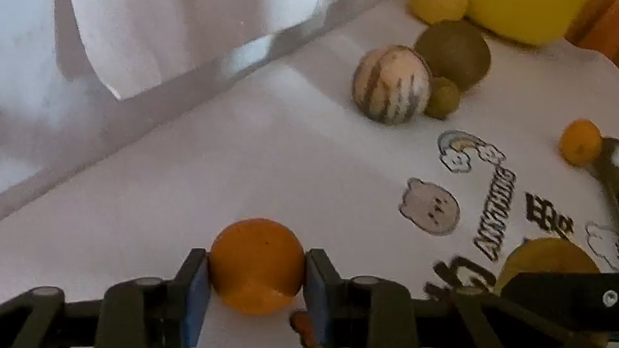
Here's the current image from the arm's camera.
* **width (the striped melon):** 5 centimeters
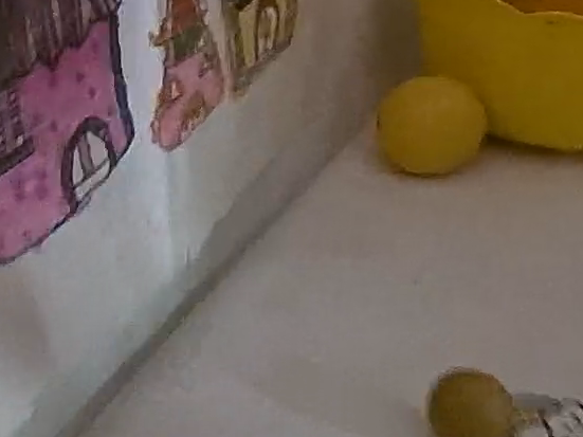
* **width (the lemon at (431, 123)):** 6 centimeters
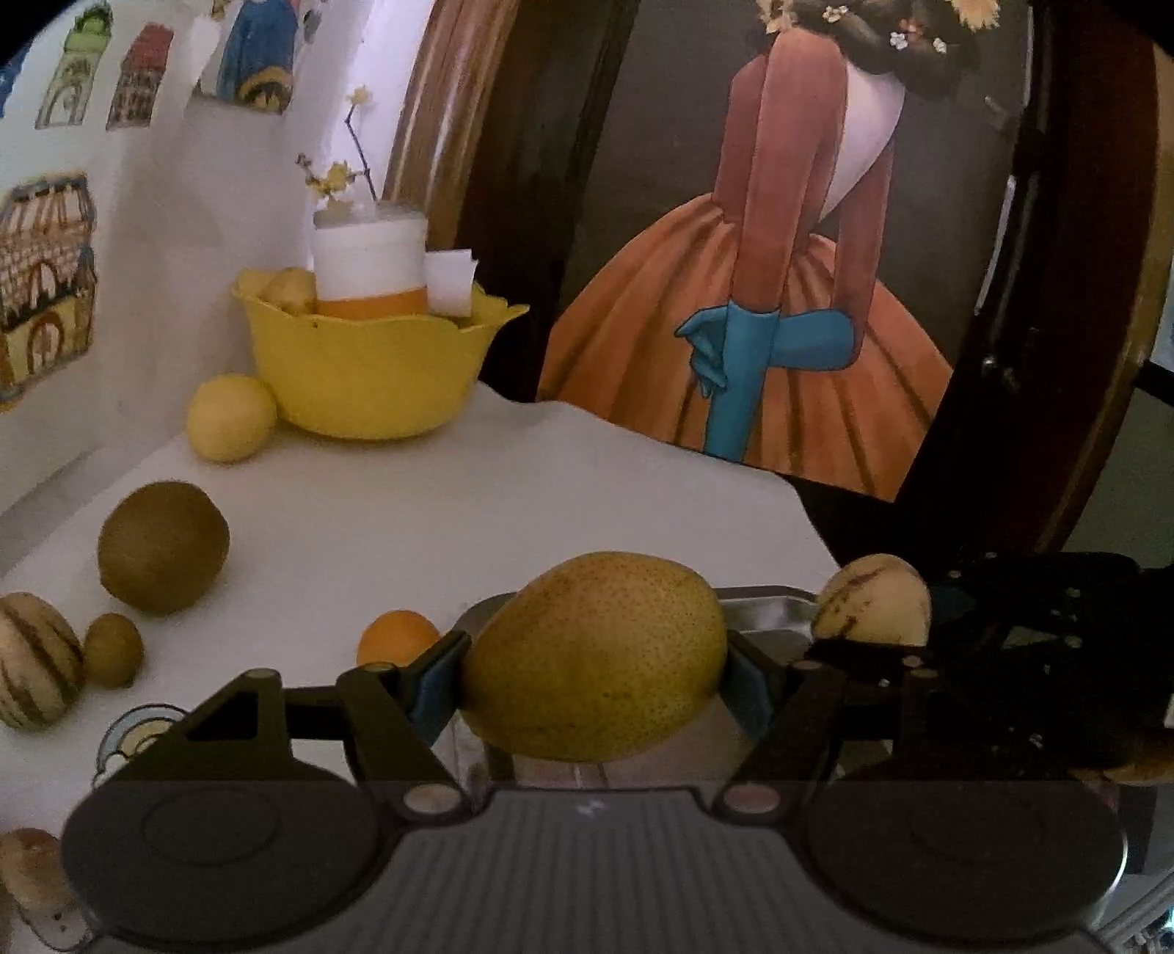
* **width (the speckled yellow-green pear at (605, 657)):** 6 centimeters
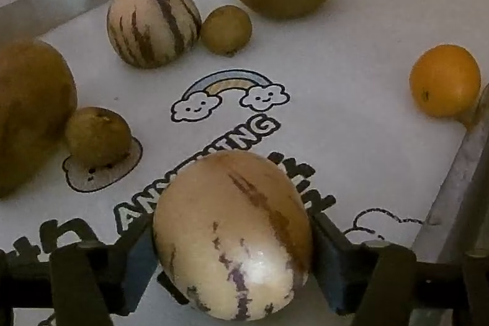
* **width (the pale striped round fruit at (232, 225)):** 4 centimeters
